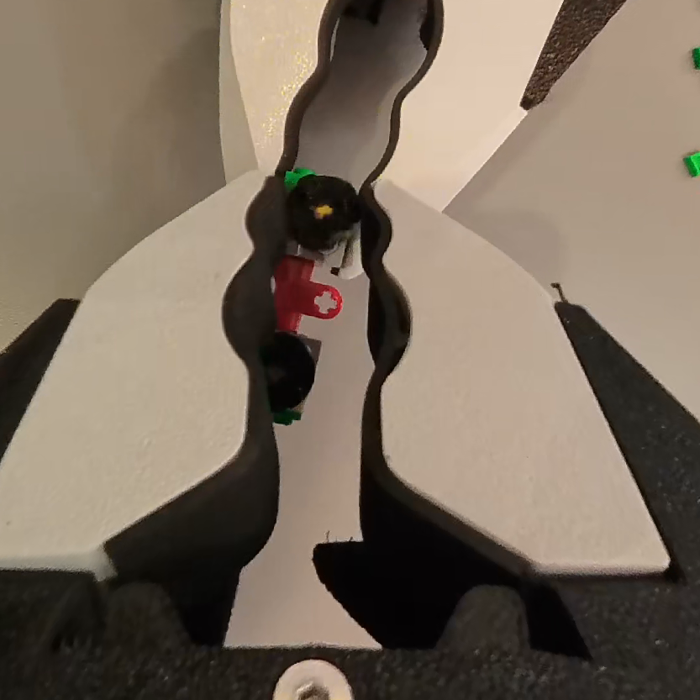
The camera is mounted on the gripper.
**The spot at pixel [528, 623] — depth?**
Around 69 millimeters.

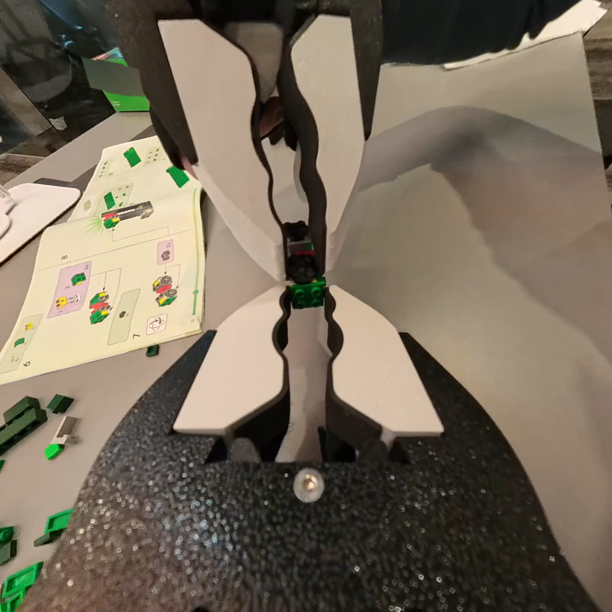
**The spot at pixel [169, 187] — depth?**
Around 318 millimeters.

